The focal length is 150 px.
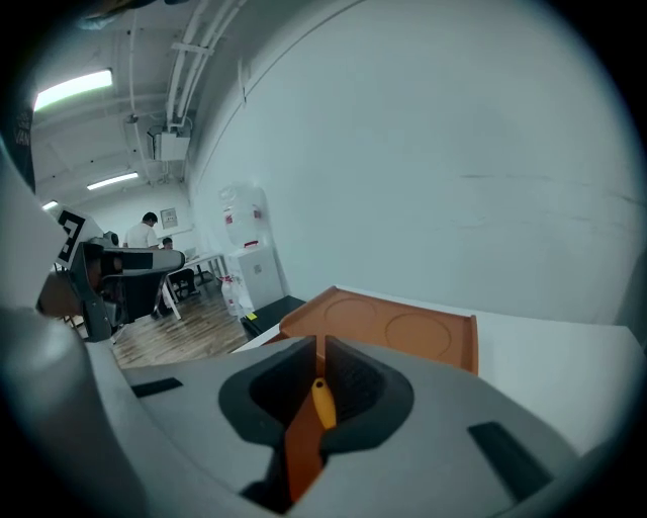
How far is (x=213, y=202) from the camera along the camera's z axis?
1775 millimetres

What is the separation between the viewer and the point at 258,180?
1.008 m

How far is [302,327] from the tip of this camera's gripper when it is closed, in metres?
0.131

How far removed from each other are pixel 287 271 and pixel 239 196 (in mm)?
634

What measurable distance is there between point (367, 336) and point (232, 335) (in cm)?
180.0

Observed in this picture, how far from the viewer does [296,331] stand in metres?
0.217

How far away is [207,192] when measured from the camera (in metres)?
1.870

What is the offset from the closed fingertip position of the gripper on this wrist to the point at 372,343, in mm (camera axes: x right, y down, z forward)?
(71, 52, 66)

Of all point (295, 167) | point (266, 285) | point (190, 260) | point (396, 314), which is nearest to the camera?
point (396, 314)

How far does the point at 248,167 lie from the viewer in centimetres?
104.8

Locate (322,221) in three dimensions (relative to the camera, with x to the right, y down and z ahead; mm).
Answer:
(6, -195, 764)

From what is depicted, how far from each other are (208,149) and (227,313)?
2.305 meters

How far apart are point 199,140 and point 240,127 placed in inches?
72.25

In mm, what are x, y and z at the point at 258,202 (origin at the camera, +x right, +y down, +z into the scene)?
(-467, -417, 1042)

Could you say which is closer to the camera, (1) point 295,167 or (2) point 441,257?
(2) point 441,257

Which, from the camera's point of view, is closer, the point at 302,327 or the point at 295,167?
the point at 302,327

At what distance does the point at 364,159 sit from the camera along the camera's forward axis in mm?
534

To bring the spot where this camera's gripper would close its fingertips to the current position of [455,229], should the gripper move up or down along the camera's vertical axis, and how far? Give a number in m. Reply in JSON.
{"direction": "up", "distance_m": 0.154}

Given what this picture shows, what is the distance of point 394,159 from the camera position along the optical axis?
1.525 ft

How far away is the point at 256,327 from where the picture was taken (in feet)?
2.514

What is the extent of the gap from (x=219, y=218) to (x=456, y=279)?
2.320 m

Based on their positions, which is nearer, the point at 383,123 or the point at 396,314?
the point at 396,314

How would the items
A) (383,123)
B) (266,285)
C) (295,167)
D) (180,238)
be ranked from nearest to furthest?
(383,123)
(295,167)
(266,285)
(180,238)

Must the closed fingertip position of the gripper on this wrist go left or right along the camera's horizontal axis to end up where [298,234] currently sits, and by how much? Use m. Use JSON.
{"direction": "left", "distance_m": 0.131}

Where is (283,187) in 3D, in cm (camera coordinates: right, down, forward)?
(-23.2, -43.7, 86.7)

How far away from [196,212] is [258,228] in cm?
285.8

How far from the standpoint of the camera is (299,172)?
2.485 feet
